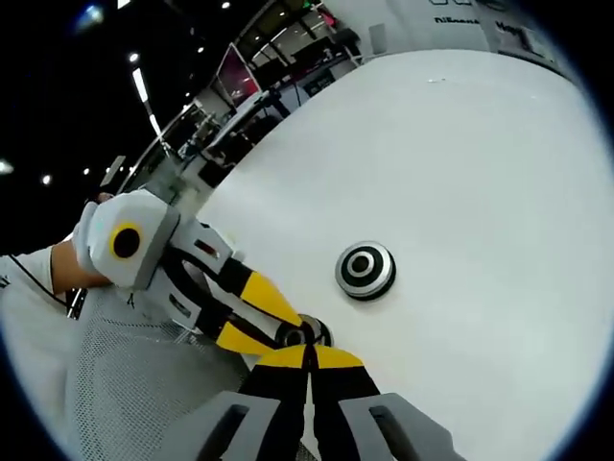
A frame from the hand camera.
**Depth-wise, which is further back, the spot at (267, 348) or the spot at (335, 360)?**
The spot at (267, 348).

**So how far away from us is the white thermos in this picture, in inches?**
Not in this picture.

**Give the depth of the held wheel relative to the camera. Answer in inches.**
Approximately 5.1 inches.

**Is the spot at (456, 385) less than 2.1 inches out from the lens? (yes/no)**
No.

